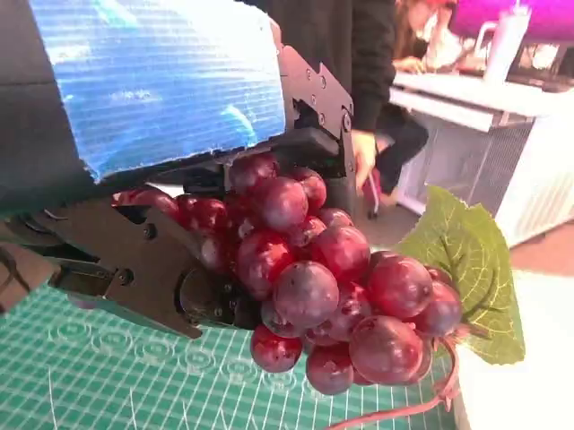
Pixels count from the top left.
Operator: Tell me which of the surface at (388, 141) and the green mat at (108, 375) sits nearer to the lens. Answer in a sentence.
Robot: Checking the surface at (388, 141) against the green mat at (108, 375), the one with less depth is the green mat at (108, 375).
